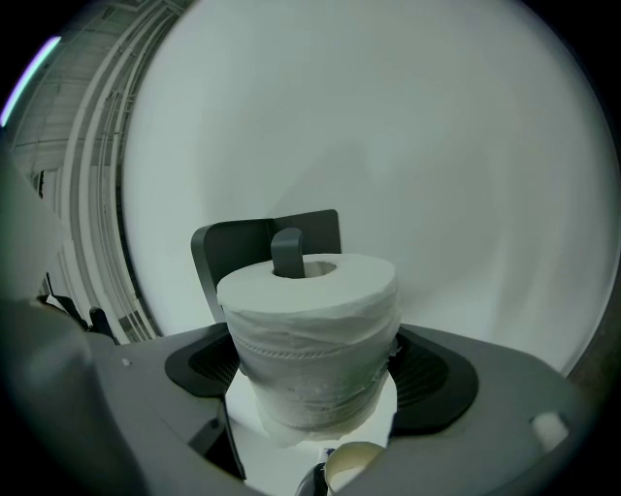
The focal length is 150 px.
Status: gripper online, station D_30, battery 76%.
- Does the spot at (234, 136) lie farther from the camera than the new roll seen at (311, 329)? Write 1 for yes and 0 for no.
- 1
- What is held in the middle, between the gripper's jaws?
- It is a roll of toilet paper.
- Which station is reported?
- The station reported is D_30.
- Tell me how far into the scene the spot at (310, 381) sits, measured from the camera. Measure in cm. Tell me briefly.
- The camera is 6.4 cm from the spot at (310, 381).
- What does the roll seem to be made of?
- Soft white paper
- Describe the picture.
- A wide-angle gripper camera view shows a white toilet paper roll between two dark jaws, with a dark grey upright piece behind it and a plain white surface filling most of the background.
